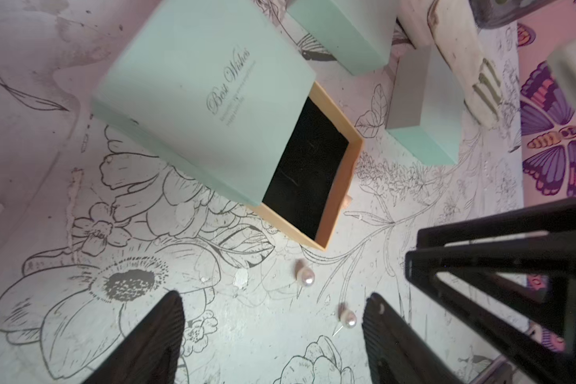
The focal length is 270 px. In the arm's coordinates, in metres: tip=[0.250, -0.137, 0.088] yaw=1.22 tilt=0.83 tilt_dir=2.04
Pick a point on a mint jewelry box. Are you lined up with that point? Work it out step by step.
Mint jewelry box: pixel (210, 91)
Where the gripper would land if it went straight down: (193, 258)
Gap right in the image ≈ -0.008 m, ignoring height (the point only appears right of the landing spot because of the viewpoint)
Gap up in the image ≈ 0.086 m
Image right, in the arm's axes = (cos(yaw), sin(yaw)) = (cos(1.22), sin(1.22)) = (0.344, 0.939)
Image up, in the arm's axes = (-sin(yaw), cos(yaw)) = (-0.939, 0.344)
Move = gap right · image right + gap up · image up = -0.008 · (0.344, 0.939) + 0.086 · (-0.939, 0.344) = (-0.084, 0.022) m
Goal = tip + move = (0.250, -0.137) + (-0.084, 0.022) = (0.166, -0.115) m
Distance to move = √((-0.084)² + 0.022²) = 0.087 m
Lined up (within 0.02 m)? 0.087 ≥ 0.02, so no
